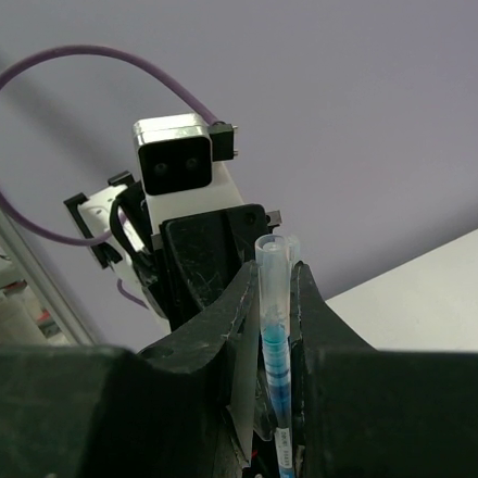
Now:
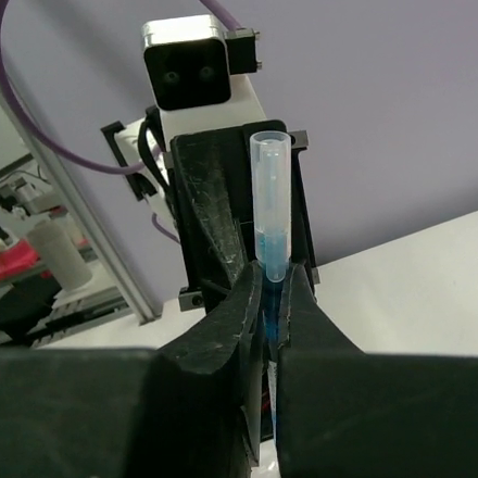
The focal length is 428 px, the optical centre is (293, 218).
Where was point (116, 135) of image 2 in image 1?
[80, 206]
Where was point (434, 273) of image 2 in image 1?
[397, 313]
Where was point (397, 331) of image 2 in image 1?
hidden
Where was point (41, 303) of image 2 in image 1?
out of view
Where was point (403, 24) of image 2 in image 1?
[344, 86]
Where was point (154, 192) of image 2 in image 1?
[120, 259]
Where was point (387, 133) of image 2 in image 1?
[340, 184]
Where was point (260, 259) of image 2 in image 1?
moved
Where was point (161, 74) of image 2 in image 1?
moved
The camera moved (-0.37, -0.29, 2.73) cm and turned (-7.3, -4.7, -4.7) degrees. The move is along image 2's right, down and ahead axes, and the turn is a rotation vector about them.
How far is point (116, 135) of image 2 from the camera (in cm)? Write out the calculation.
In image 1: (80, 206)
Lens distortion: small
Without the rotation = (80, 206) rotated by (7.3, 4.7, 4.7) degrees = (123, 137)
Parallax in x = 123 − 116 = 7 px, too small to triangulate
Estimated depth ≈ 51.4 cm
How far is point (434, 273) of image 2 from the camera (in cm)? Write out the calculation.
In image 1: (397, 313)
Lens distortion: small
Without the rotation = (397, 313) rotated by (7.3, 4.7, 4.7) degrees = (426, 268)
Parallax in x = 426 − 434 = -8 px, too small to triangulate
Estimated depth ≈ 71.5 cm
